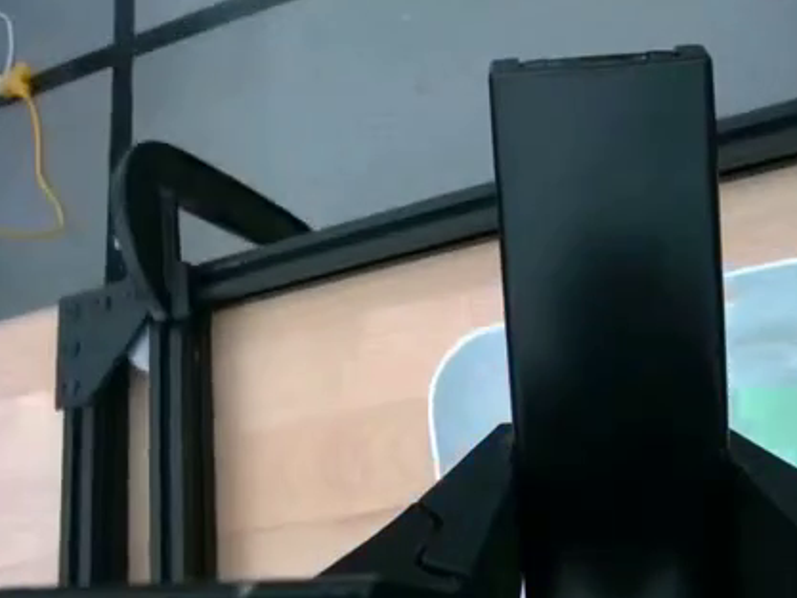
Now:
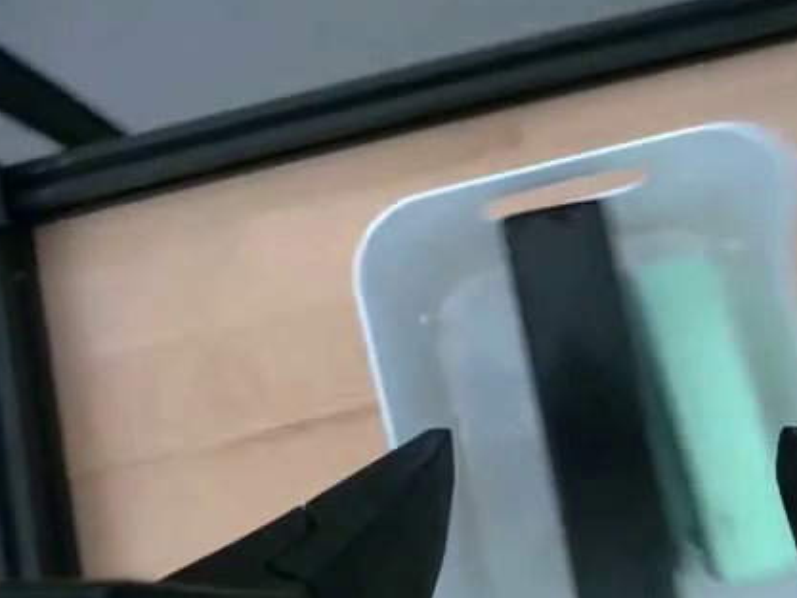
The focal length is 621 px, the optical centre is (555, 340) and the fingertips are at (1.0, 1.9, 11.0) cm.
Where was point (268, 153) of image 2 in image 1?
[403, 252]
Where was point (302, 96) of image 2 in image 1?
[447, 197]
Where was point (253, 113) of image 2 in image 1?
[405, 213]
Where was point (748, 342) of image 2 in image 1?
out of view
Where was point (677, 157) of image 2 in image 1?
[775, 284]
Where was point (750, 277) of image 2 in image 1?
out of view
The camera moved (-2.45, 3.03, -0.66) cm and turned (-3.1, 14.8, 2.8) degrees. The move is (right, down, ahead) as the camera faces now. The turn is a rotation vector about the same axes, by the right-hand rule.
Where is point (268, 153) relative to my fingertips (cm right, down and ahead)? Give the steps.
Match in image 1: (403, 252)
Lens distortion: small
With the camera's turn undone = (403, 252) rotated by (3.1, -14.8, -2.8) degrees = (209, 219)
Parallax in y = 219 - 153 = 66 px
Pixels from centre = 219 - 340 = -121 px
Depth = (focal length · move down - pixels from centre · move ahead) / parallax = (621 · 3.03 - (-121) · (-0.66)) / 66 = (1881.63 - 79.86) / 66 = 1801.77 / 66 = 27.3 cm
Right of the camera = (x - centre x) · depth / focal length = (268 - 555) · 27.3 / 621 = -12.6 cm
Down from the camera = (y - centre y) · depth / focal length = (153 - 340) · 27.3 / 621 = -8.2 cm
Offset = (right, down, depth) - fingertips = (-12.6, -8.2, 27.3) - (1.0, 1.9, 11.0) = (-13.6, -10.1, 16.3) cm
Is that point where the fingertips would close? no
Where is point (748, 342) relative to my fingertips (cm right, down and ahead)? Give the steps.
Match in image 1: out of view, so can't triangulate
Estimated depth ≈ 21.3 cm
Right of the camera = (x - centre x) · depth / focal length = (748 - 555) · 21.3 / 621 = 6.6 cm
Down from the camera = (y - centre y) · depth / focal length = (342 - 340) · 21.3 / 621 = 0.1 cm
Offset = (right, down, depth) - fingertips = (6.6, 0.1, 21.3) - (1.0, 1.9, 11.0) = (5.6, -1.8, 10.3) cm
Is that point where the fingertips would close? no
